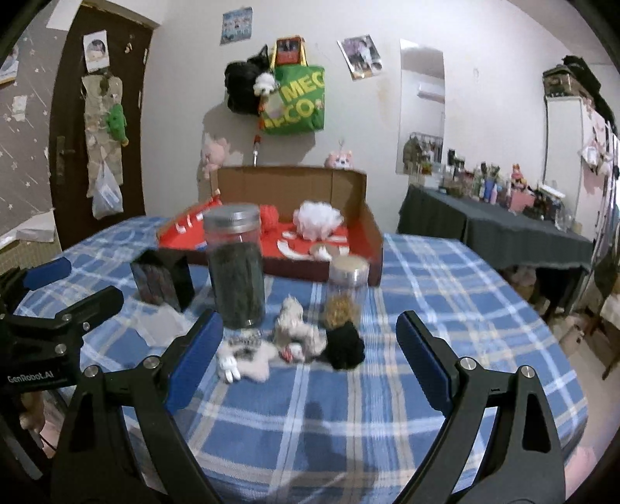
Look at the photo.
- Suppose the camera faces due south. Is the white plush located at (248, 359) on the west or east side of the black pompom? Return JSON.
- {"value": "east"}
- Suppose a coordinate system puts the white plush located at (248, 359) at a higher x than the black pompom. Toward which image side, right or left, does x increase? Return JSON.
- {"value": "left"}
